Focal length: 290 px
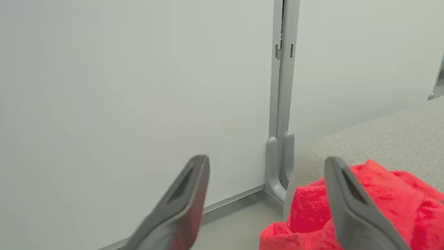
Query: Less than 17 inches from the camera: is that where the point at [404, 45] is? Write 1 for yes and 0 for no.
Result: 0
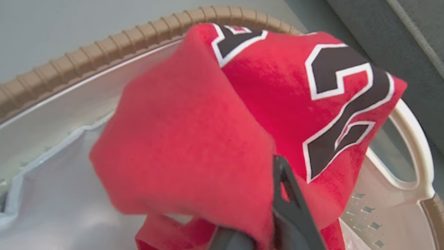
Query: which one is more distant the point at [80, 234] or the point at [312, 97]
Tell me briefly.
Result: I think the point at [80, 234].
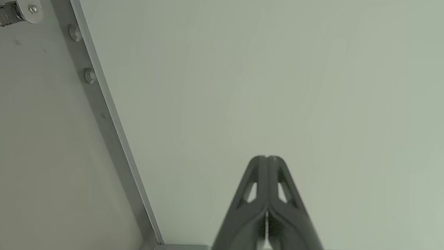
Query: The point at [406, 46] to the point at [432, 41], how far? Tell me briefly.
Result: ~1.8 inches
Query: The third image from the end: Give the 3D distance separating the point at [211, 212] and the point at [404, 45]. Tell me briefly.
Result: About 37.4 inches, straight-line.
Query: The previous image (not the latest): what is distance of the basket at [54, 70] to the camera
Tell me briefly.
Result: About 4.9 inches.
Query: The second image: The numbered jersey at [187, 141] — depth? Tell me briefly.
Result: 3.7 inches or so.
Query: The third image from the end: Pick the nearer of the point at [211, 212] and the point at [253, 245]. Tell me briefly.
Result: It looks like the point at [253, 245] is nearer.
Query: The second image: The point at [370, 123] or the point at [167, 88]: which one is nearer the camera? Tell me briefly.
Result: The point at [167, 88] is closer.
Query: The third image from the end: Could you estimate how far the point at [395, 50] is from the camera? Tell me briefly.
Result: Its depth is about 41.2 inches.
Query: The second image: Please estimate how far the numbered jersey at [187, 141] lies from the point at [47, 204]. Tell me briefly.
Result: About 4.7 inches.
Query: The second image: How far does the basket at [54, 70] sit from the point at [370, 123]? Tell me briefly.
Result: Approximately 5.6 inches.
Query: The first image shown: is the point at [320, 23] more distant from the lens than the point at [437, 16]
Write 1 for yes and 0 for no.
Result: 0
